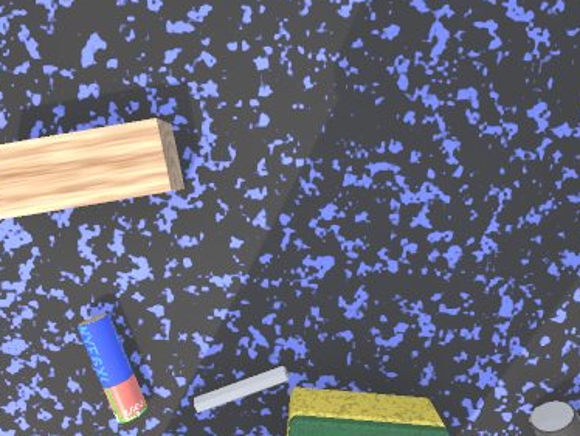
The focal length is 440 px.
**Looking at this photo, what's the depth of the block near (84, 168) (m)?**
0.182

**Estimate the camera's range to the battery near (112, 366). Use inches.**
7.8

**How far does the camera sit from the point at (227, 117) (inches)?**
7.9

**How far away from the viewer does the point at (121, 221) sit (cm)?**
20.6

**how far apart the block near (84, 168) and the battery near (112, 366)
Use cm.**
9.0

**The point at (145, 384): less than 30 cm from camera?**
yes

